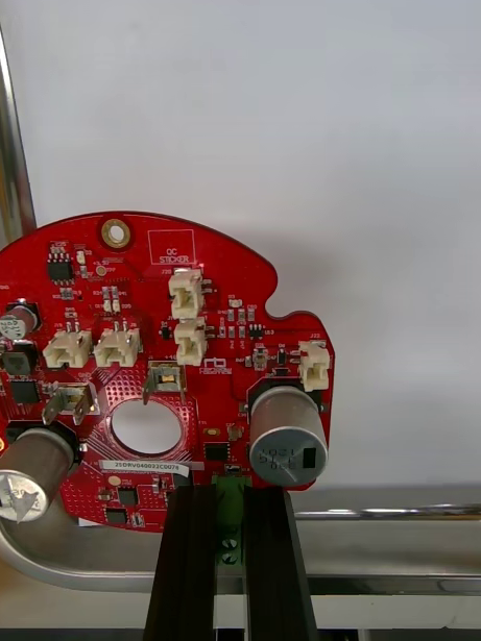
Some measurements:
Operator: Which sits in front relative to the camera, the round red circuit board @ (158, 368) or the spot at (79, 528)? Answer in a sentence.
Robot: Measured from the camera, the closer of the round red circuit board @ (158, 368) and the spot at (79, 528) is the round red circuit board @ (158, 368).
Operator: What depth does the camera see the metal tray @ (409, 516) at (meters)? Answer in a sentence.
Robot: The camera sees the metal tray @ (409, 516) at a depth of 0.176 meters.
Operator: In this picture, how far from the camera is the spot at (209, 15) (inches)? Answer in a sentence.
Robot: Measured from the camera, the spot at (209, 15) is 4.1 inches away.
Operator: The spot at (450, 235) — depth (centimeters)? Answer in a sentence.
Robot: The range from the camera to the spot at (450, 235) is 13.3 centimeters.
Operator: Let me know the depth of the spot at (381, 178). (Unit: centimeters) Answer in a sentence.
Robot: The spot at (381, 178) sits 12.4 centimeters from the camera.
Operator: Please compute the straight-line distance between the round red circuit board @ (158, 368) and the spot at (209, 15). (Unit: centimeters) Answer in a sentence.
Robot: Measured in 3D, the distance from the round red circuit board @ (158, 368) to the spot at (209, 15) is 9.3 centimeters.
